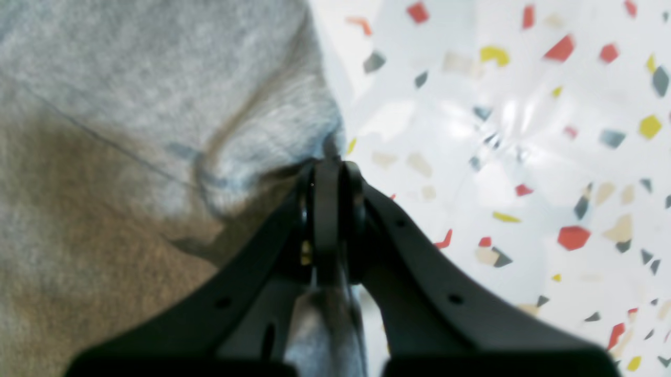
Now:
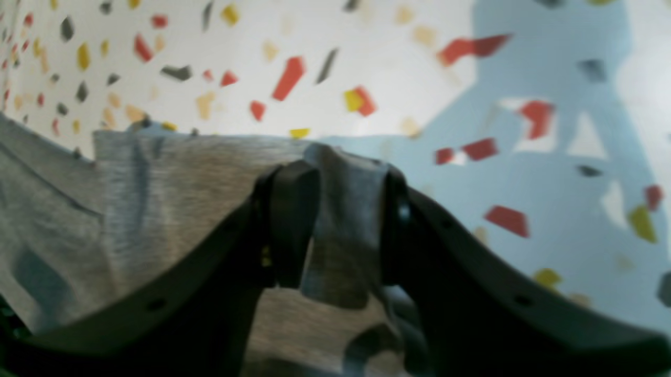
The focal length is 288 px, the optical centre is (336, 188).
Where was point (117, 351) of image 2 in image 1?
on the gripper
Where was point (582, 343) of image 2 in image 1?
on the gripper
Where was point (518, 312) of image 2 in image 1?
on the gripper
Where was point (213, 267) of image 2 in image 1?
on the gripper
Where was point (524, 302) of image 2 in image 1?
on the gripper
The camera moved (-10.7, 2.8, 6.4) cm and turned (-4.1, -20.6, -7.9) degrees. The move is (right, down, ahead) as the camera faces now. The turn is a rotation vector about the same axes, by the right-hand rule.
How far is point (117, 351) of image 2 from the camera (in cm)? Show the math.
Match in image 1: it moves with the camera, so can't triangulate
Depth by eye ≈ 4.4 cm
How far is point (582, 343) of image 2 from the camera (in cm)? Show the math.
Match in image 1: it moves with the camera, so can't triangulate
Depth by eye ≈ 4.3 cm
